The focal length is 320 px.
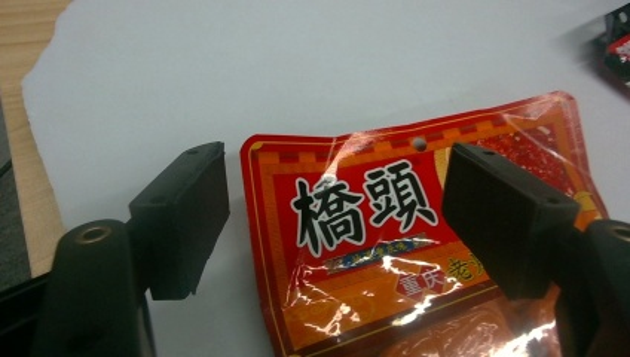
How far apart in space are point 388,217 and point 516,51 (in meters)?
0.182

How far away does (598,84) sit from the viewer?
23.4 centimetres

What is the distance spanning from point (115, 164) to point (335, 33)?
0.145m

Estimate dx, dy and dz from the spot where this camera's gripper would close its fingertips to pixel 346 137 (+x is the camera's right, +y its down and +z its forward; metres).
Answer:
(0.010, -0.015, 0.044)

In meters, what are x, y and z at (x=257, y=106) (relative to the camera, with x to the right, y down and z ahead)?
(-0.029, -0.037, 0.166)

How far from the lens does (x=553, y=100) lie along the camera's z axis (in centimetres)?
17.4

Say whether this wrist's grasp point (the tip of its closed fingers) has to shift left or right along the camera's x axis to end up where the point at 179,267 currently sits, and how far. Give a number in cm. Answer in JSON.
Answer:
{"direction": "left", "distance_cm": 3.7}

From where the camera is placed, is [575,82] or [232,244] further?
[575,82]

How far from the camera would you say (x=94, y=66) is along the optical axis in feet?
0.517

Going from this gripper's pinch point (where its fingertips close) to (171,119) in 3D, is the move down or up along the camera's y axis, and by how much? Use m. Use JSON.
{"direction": "up", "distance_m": 0.023}

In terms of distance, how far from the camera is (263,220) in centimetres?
12.3

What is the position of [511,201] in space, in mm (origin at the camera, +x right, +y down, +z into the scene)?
(50, 6, 81)

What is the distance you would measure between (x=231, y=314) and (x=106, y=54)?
0.467ft

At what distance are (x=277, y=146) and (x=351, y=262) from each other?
0.182 ft

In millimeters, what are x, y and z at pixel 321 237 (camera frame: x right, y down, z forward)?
(3, 24, 131)

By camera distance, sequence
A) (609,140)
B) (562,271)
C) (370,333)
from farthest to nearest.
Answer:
1. (609,140)
2. (370,333)
3. (562,271)

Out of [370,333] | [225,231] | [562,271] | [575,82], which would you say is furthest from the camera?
[575,82]

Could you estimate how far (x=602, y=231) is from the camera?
0.070 m

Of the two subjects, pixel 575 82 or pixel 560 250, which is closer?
pixel 560 250

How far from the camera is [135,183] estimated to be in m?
0.136

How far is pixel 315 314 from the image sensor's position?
0.384 ft

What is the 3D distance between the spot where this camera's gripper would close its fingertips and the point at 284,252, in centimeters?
4.0

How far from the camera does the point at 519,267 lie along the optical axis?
3.11 inches

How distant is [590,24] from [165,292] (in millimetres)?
364

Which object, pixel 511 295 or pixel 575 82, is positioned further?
pixel 575 82

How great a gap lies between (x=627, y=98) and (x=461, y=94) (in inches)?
5.50

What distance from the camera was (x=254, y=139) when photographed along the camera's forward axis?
12.5cm
